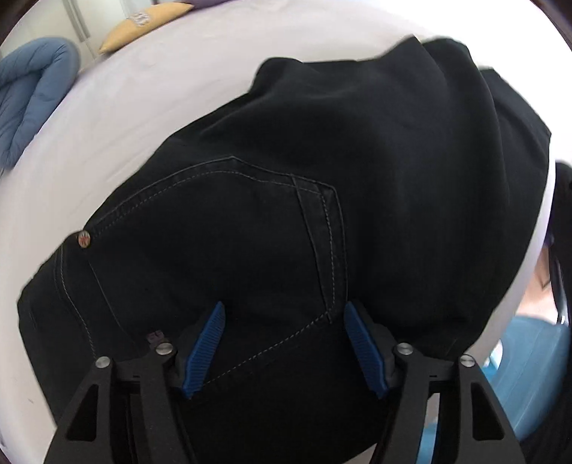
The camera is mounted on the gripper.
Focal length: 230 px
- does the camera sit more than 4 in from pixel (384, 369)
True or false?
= false
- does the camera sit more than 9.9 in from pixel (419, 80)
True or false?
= false
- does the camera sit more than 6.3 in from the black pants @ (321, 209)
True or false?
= false
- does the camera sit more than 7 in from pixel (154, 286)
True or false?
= false
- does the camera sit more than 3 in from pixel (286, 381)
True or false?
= true
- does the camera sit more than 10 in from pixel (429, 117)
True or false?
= false
